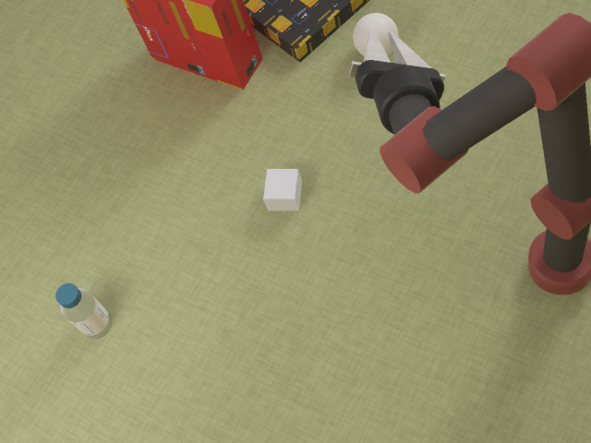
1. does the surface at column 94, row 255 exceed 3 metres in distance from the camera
nope
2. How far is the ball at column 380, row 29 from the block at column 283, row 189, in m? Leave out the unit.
0.28
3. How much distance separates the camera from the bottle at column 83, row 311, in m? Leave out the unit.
1.21
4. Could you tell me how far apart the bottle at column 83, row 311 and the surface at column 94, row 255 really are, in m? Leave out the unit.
0.15
